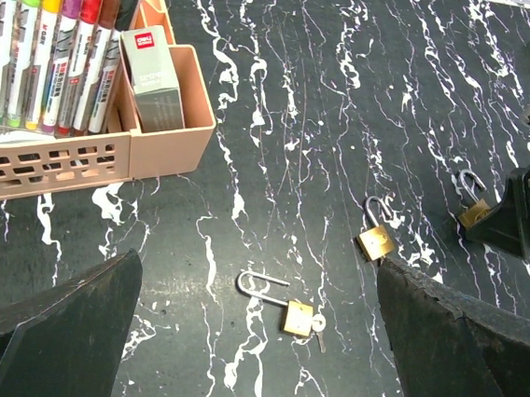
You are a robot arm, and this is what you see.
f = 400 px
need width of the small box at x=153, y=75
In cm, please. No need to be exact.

About 3 cm across.

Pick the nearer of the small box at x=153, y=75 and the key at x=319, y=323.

The small box is closer to the camera.

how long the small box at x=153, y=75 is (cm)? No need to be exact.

Roughly 8 cm at its longest.

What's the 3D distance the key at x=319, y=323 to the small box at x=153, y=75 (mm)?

274 mm or so.

